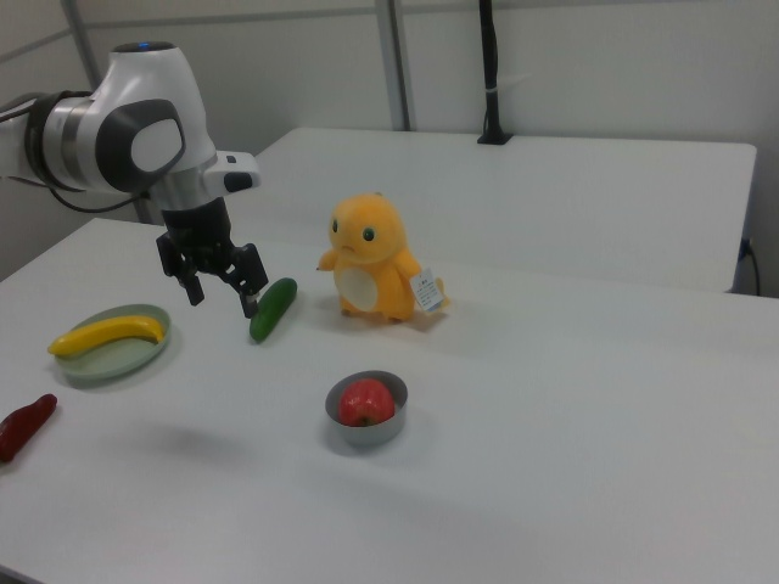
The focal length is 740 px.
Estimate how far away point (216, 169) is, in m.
0.847
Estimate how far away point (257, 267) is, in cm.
91.3
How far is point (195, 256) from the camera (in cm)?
92.7
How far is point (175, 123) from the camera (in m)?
0.773
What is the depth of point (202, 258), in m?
0.913
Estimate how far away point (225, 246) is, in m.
0.906
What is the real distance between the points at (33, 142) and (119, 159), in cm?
10.1
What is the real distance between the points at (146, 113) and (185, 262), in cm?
24.1
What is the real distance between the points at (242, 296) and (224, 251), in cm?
6.5
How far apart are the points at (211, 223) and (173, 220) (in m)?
0.043
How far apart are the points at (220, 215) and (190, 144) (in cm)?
10.2
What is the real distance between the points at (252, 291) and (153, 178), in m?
0.204
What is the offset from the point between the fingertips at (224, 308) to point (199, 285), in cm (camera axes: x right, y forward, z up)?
-3.7, 1.3, 3.1
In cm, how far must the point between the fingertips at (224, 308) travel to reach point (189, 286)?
5.4
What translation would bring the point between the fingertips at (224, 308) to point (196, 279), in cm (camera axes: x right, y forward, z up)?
-3.9, 0.6, 3.9
